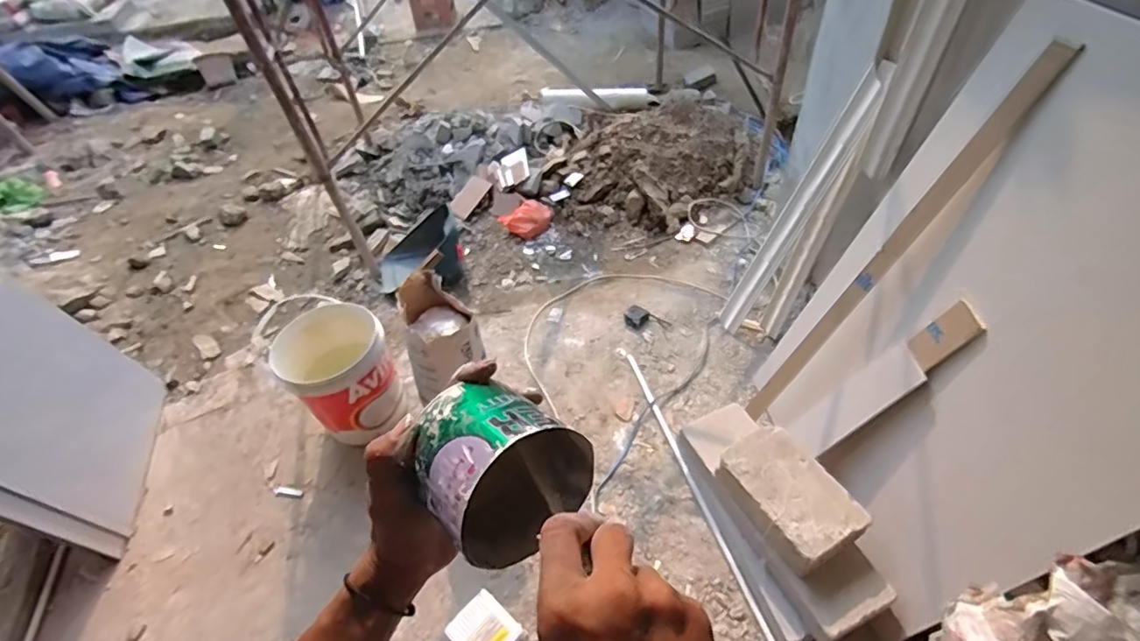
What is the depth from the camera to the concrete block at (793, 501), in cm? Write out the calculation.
Edge pixels: (739, 439), (839, 551)
Real size parallel to the image plane ≈ 38.1 cm
Size in the image = √((839 − 739)² + (551 − 439)²) = 150 px
Focal length ≈ 550 px
Distance = focal length × real size ÷ size in the image = 550 × 38.1 ÷ 150 = 139.7 cm
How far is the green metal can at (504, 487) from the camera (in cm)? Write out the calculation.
Edge pixels: (496, 381), (496, 569)
Real size parallel to the image plane ≈ 12.5 cm
Size in the image = 569 − 381 = 188 px
Distance = focal length × real size ÷ size in the image = 550 × 12.5 ÷ 188 = 36.6 cm
